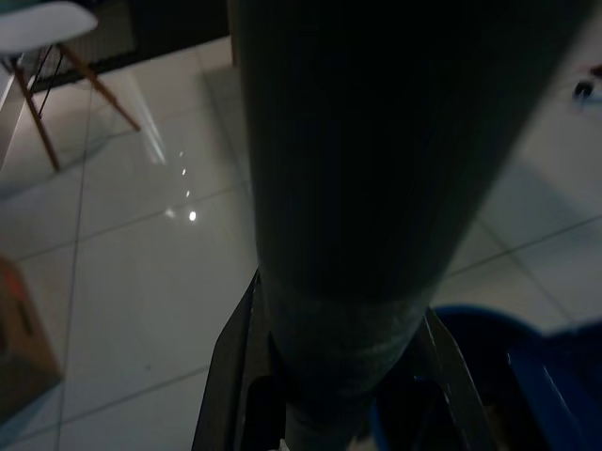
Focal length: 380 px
> For my depth test, please say which of the point at (357, 388) and the broom handle at pixel (358, 189) is the farther object.
The point at (357, 388).
> What depth would a depth sensor at the camera report for the point at (219, 375)?
About 65mm.
> Which sits closer to the camera, the point at (317, 33) or the point at (311, 369), in this frame?
The point at (317, 33).
> Roughly how much farther back than the point at (340, 373) is the point at (77, 424)?
About 748mm.
> Compute the depth of the point at (339, 385) in camera coordinates.
About 65mm.
> I want to know how far the point at (317, 33) is from the broom handle at pixel (358, 189).
About 18mm.
> dist the point at (77, 424) to the point at (219, 375)?
About 968mm.
